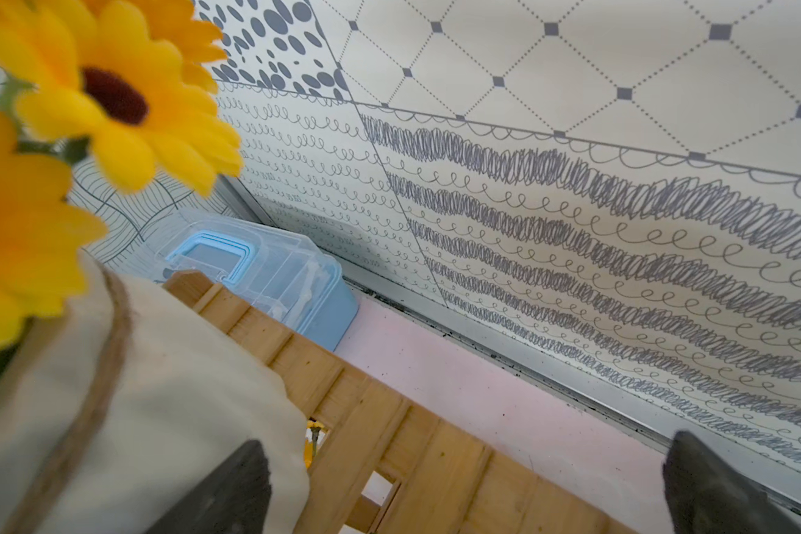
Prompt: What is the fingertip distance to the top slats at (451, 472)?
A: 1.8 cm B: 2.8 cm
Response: B: 2.8 cm

